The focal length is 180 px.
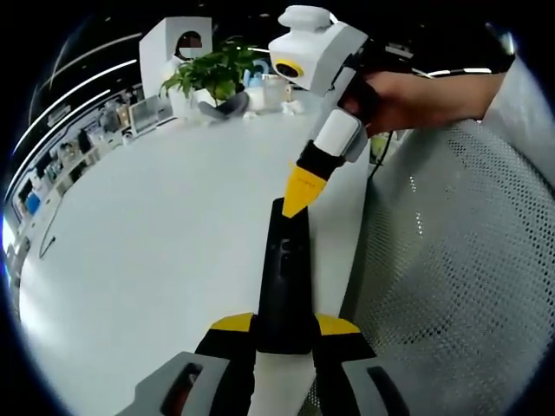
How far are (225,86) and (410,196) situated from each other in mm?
644

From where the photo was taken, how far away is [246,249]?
16.8 cm

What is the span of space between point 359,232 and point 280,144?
24.3 centimetres

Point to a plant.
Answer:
[211,74]

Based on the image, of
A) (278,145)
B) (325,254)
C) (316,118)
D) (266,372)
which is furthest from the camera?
(316,118)

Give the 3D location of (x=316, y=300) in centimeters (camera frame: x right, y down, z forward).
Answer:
(2.3, 6.0, 13.4)

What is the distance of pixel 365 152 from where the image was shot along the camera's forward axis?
320 millimetres

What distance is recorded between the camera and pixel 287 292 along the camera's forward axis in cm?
12.3

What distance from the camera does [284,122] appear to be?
0.45 meters

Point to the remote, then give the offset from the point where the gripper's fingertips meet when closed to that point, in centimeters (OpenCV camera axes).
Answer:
(284, 277), offset (0.0, -1.1, 0.6)

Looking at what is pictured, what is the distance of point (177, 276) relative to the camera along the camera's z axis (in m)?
0.14

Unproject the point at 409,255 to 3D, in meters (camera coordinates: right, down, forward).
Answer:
(0.101, 0.026, 0.127)

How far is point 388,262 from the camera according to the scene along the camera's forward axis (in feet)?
0.47

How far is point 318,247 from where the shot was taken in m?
0.17

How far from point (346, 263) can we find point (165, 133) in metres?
0.73

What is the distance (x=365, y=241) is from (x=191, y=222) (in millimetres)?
196

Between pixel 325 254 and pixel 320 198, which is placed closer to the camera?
pixel 325 254

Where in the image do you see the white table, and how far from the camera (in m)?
(156,260), 0.156 m

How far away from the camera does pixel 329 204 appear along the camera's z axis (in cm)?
21.1

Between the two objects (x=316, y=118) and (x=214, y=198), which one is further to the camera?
(x=316, y=118)
